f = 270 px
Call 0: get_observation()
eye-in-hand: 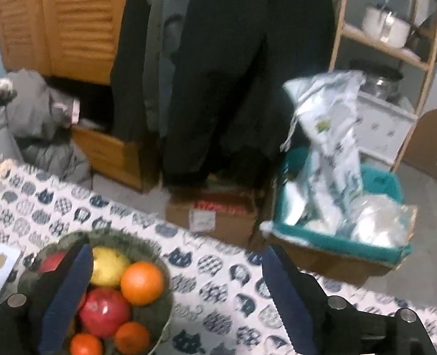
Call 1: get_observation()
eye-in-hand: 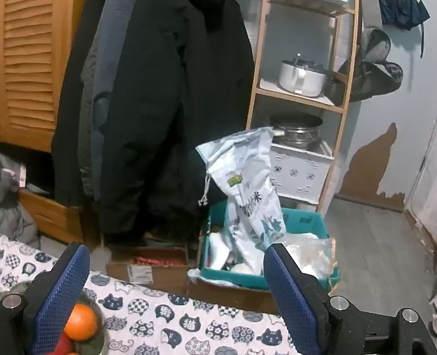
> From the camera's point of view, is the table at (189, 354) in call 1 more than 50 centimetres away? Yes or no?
No
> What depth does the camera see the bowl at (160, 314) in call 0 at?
Approximately 34 centimetres
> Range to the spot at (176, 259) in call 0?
Approximately 43 centimetres
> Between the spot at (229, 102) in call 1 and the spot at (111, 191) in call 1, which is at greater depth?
The spot at (229, 102) in call 1
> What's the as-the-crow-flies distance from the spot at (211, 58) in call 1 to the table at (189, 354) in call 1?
Approximately 64 centimetres
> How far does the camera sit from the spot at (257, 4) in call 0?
Approximately 46 centimetres
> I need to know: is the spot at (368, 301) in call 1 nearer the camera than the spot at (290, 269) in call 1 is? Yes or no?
No
